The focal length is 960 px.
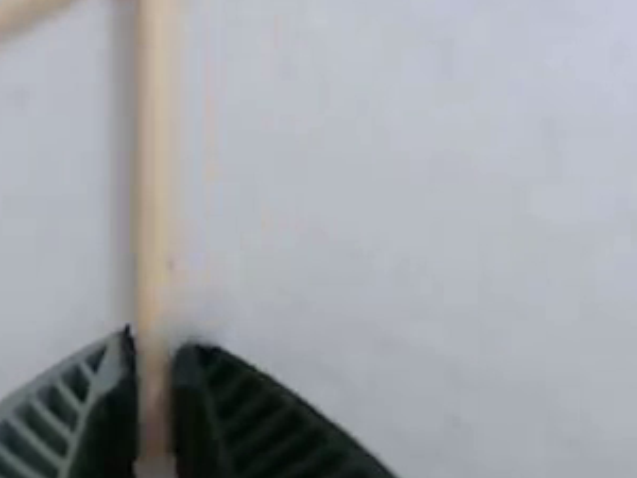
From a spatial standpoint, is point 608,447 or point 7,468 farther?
point 608,447

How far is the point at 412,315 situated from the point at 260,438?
0.151 feet

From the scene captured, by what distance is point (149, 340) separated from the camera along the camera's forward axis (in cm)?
15.1

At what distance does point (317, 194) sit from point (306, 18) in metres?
0.03

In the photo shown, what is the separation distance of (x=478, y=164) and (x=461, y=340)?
28mm

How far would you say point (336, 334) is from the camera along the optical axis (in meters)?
0.15

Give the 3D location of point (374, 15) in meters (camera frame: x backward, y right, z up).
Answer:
(-0.161, 0.009, 0.037)

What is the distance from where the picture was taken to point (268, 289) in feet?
0.50

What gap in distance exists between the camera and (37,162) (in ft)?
0.53

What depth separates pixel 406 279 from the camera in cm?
15.2

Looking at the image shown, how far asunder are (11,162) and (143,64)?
2.9 centimetres

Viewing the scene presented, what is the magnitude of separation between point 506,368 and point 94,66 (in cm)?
8.5

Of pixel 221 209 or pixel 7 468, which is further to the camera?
pixel 221 209

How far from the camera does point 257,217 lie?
6.10 inches

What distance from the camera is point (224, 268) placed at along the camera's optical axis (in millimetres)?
153

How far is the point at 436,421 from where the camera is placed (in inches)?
5.79

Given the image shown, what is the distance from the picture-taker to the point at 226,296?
152 millimetres

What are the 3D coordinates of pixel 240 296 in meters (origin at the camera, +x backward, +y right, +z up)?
(-0.152, -0.012, -0.009)

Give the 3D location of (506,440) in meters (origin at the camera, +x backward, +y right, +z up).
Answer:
(-0.146, 0.027, -0.029)

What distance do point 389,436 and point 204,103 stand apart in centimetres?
6.1

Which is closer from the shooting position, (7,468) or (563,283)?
(7,468)
